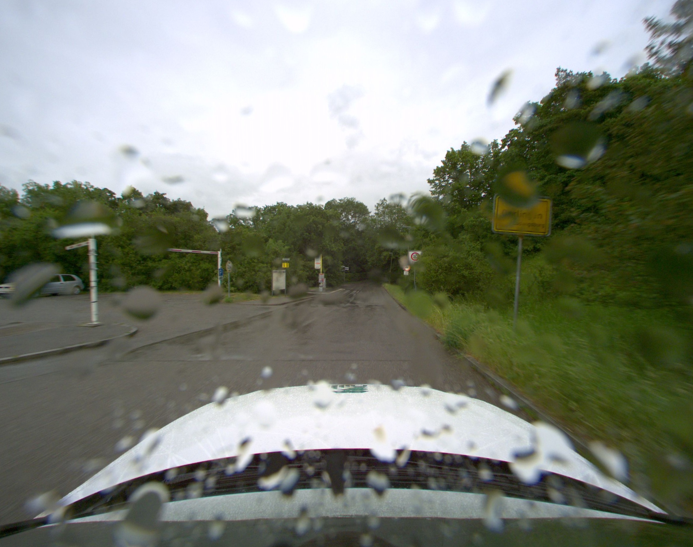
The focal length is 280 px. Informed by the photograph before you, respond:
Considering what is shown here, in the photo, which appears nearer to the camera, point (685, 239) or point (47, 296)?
point (685, 239)

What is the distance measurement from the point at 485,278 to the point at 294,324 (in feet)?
22.5

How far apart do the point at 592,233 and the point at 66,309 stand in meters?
16.6

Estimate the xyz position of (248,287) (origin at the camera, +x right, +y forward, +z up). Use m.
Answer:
(-7.65, 21.52, -1.08)

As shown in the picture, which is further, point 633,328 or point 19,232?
point 19,232

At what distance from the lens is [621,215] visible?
136 inches

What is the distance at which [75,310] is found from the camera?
10918 millimetres

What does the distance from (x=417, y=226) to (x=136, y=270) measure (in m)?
23.2

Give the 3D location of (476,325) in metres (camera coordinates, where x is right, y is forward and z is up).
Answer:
(2.55, 5.58, -1.01)

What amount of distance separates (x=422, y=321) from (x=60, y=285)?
72.7 ft

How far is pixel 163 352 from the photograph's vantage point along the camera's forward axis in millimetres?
5670

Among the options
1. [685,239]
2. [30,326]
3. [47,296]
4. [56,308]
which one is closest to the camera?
[685,239]

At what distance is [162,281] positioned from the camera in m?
20.6

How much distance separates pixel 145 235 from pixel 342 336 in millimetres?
21170

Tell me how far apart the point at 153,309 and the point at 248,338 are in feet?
22.6

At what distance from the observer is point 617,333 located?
6.04 meters

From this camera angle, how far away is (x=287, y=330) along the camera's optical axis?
809 cm

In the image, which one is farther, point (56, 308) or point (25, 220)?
point (25, 220)

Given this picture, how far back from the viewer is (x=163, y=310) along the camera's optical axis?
11.2 m

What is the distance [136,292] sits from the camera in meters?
19.5

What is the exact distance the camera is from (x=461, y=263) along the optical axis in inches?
465

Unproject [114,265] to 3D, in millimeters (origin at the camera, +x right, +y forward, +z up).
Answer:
(-16955, 20071, 544)

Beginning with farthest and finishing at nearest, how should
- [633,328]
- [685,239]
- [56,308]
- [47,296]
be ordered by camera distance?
[47,296], [56,308], [633,328], [685,239]
